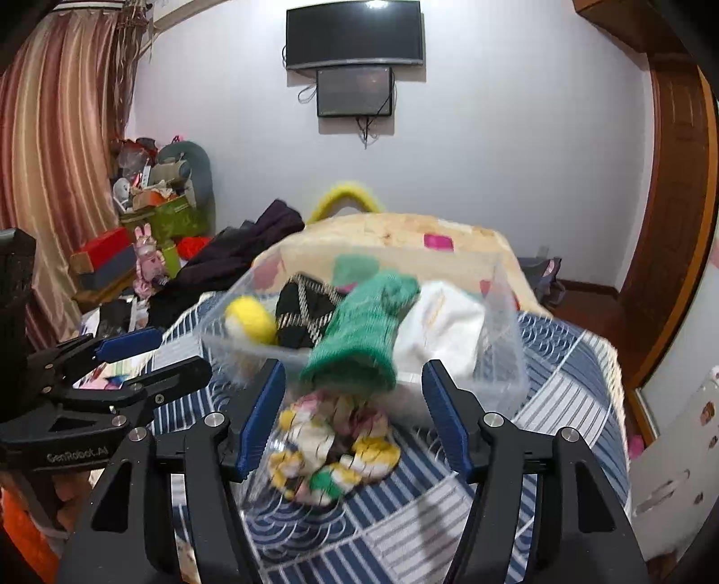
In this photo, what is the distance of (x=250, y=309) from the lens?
20.7 cm

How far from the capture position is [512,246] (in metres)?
1.511

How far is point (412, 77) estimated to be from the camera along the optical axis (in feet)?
3.555

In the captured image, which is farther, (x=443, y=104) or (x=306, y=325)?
(x=443, y=104)

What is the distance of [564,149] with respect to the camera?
108.9 centimetres

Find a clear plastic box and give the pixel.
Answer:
(508, 360)

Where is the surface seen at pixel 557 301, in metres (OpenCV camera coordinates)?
(1.241, 0.017, 1.344)

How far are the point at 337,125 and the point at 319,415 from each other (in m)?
1.523

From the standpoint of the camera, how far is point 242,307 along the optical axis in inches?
8.15

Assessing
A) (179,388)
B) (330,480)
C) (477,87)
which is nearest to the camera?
(179,388)

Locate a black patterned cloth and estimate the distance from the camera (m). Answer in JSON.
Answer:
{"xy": [310, 310], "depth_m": 0.247}

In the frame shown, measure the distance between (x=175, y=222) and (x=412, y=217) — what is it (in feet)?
4.410

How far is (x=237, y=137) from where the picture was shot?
1383 mm

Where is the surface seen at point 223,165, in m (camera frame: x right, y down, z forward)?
(-0.821, -0.852, 1.491)

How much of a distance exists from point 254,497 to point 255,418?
0.132m

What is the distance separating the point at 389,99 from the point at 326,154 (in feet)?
1.553

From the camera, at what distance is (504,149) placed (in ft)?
3.950

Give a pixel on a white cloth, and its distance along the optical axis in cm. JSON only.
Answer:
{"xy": [445, 328], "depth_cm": 20.0}

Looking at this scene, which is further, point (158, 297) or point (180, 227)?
point (180, 227)

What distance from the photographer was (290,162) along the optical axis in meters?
1.450
